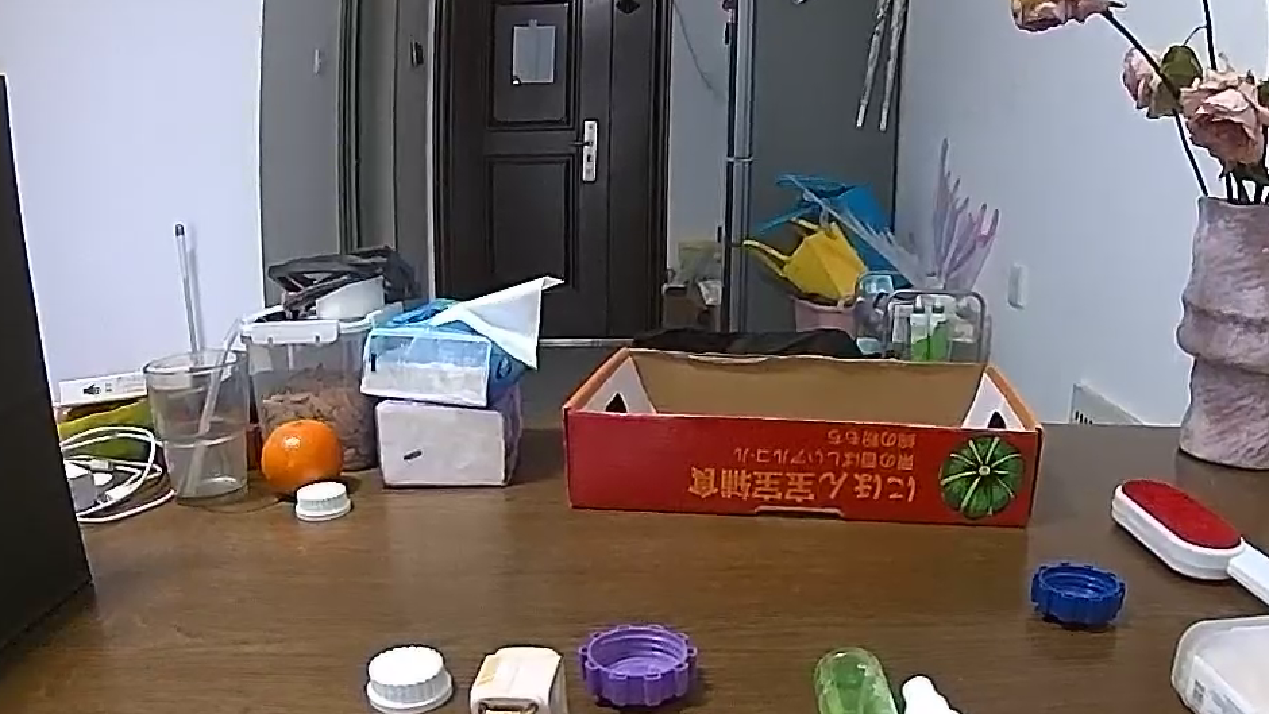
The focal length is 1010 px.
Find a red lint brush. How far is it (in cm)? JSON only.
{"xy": [1222, 554], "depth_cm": 60.4}
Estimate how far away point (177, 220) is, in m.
2.578
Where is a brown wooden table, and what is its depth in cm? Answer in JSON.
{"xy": [729, 578], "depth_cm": 60.6}
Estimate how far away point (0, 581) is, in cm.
45.2
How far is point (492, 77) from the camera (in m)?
4.601
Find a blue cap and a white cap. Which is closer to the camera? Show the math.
Blue cap: at (1076, 594), depth ≈ 54.4 cm
White cap: at (408, 682), depth ≈ 44.4 cm
Depths: 44.4 < 54.4
Answer: white cap
